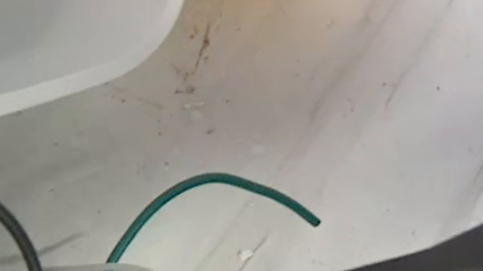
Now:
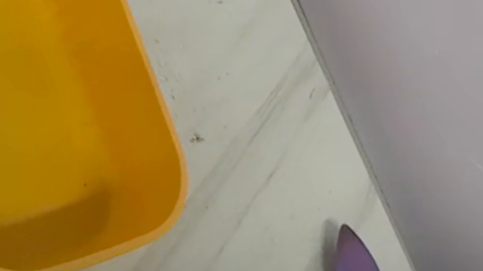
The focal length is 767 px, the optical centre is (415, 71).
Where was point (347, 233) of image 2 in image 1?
out of view
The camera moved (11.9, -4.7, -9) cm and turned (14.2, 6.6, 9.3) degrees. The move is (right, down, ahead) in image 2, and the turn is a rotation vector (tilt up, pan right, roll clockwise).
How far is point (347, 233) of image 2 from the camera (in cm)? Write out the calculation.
Same point in image 1: out of view, so can't triangulate
Depth by eye ~ 68.8 cm
